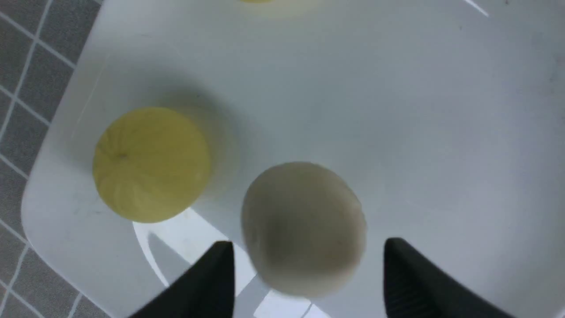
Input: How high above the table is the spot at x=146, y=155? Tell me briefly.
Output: Its height is 3.6 cm.
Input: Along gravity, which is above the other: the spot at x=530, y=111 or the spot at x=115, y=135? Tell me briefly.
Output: The spot at x=115, y=135 is higher.
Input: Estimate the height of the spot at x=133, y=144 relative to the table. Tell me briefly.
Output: Its height is 3.5 cm.
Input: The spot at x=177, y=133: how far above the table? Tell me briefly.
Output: It's 2.7 cm up.
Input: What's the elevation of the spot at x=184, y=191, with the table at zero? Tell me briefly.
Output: It's 2.9 cm up.
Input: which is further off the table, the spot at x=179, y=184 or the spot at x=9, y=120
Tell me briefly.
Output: The spot at x=179, y=184 is higher.
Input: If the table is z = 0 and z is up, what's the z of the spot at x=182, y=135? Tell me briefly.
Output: It's 2.6 cm up.
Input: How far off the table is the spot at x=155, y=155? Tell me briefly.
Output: It's 3.6 cm up.
